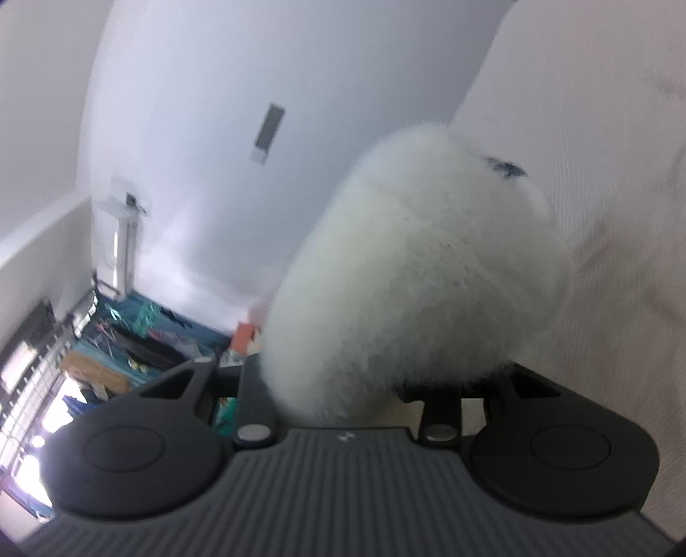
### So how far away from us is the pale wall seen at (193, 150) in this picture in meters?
1.49

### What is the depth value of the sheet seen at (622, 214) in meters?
0.20

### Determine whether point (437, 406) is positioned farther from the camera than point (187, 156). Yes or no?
no

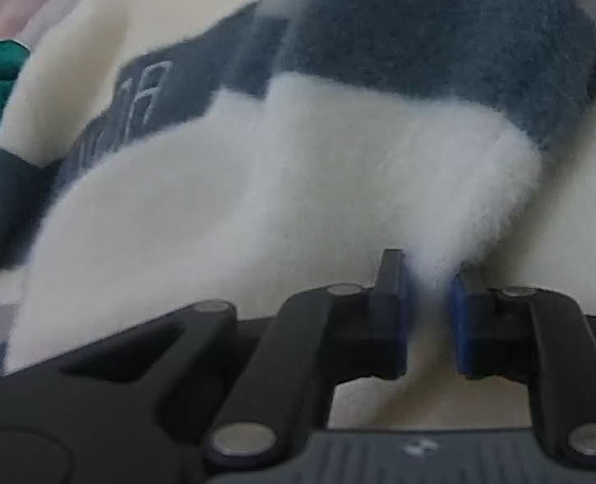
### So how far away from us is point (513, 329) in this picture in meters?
0.09

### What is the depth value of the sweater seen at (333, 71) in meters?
0.14

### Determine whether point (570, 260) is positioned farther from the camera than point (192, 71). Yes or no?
no

